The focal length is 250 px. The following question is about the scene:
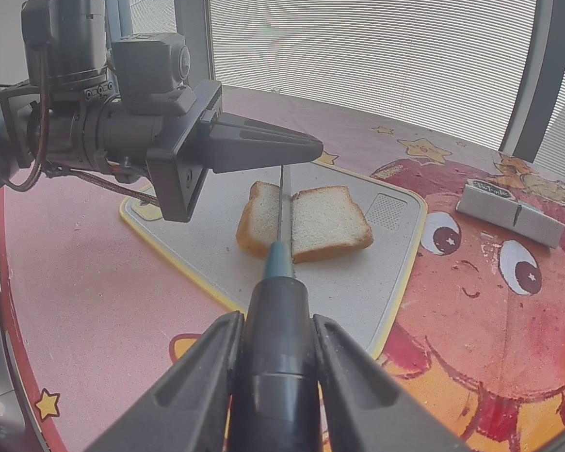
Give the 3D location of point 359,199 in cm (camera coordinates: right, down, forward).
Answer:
(7.5, -2.5, 24.0)

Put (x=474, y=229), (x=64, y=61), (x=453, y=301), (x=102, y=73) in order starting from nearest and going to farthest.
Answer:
(x=64, y=61)
(x=102, y=73)
(x=453, y=301)
(x=474, y=229)

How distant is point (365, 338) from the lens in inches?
5.44

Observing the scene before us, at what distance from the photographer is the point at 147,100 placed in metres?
0.121

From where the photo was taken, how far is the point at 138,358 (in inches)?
4.98

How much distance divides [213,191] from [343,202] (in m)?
0.125

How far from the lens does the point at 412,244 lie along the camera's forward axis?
195mm

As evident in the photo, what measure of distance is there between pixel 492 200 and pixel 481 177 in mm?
108

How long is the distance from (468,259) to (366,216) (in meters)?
0.096

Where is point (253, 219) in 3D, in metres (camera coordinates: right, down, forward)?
(-0.022, -0.005, 0.192)

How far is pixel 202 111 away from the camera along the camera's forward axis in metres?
0.138

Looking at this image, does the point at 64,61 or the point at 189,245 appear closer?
the point at 64,61

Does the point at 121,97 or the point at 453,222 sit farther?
the point at 453,222

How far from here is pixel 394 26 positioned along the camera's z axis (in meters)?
0.613

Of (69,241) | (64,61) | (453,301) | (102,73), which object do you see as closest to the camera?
(64,61)

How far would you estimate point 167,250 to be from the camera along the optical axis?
0.186 metres

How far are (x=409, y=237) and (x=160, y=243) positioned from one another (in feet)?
0.666

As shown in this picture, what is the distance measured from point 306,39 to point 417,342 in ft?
3.426

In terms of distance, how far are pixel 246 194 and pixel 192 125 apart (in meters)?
0.118

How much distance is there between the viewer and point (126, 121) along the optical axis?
12.7 centimetres

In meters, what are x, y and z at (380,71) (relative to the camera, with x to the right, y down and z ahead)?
(0.344, -0.524, 0.736)

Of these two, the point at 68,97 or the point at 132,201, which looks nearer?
the point at 68,97

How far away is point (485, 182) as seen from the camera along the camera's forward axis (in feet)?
0.900
